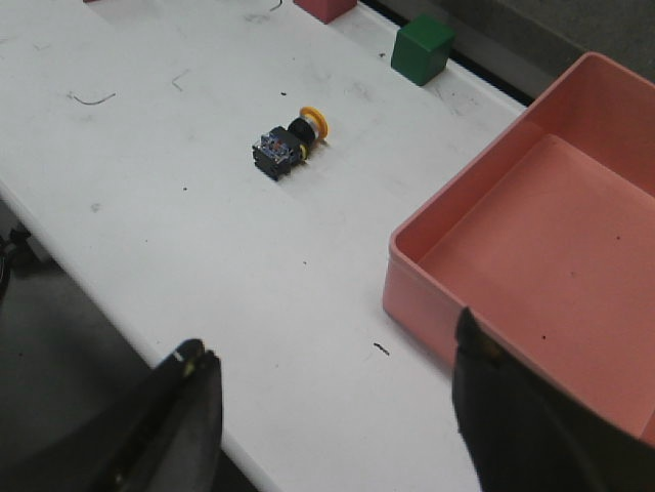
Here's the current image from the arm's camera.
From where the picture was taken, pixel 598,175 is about 20.8 inches away.
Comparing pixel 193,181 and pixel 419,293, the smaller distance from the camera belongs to pixel 419,293.
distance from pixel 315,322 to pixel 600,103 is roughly 13.8 inches
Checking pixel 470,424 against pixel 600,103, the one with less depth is pixel 470,424.
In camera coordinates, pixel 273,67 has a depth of 23.3 inches.
